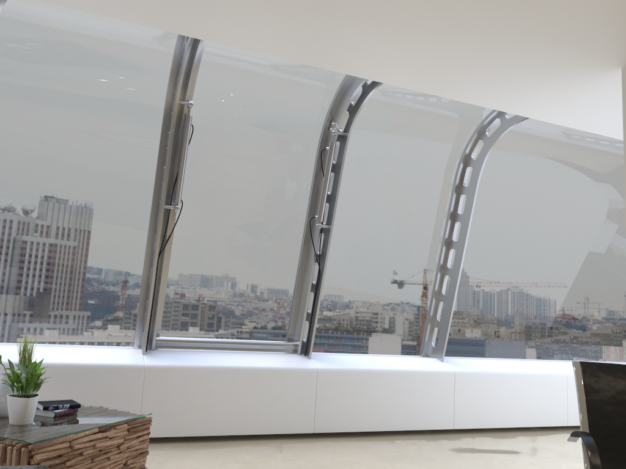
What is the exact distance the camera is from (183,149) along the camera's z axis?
4.50 m

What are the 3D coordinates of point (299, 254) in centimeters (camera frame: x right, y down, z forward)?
(-13, 20, 535)

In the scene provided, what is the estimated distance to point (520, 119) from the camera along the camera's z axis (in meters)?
5.08

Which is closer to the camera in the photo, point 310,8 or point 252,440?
point 310,8

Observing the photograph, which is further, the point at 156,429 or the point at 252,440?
the point at 252,440

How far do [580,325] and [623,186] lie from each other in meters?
1.79

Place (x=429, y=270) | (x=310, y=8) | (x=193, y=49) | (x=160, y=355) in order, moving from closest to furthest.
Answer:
(x=310, y=8) < (x=193, y=49) < (x=160, y=355) < (x=429, y=270)

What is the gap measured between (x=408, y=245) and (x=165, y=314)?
2577 mm

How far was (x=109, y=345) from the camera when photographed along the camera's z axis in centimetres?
487

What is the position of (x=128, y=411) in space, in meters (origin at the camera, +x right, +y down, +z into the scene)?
(-1.22, 1.17, 3.57)

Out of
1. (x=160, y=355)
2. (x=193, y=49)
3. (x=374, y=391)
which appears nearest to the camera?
(x=193, y=49)

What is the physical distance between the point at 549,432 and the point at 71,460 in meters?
5.01

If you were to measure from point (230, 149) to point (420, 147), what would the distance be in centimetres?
197

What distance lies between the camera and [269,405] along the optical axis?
4824 mm

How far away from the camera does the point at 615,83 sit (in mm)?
3922

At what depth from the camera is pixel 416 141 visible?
551 centimetres

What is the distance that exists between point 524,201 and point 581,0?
11.5 feet

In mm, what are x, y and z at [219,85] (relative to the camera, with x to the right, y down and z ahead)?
(-805, -1291, 4681)

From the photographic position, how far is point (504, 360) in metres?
6.21

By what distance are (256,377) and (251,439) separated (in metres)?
0.55

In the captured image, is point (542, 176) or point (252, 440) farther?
point (542, 176)

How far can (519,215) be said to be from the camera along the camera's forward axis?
6208mm

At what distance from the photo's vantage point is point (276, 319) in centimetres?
539
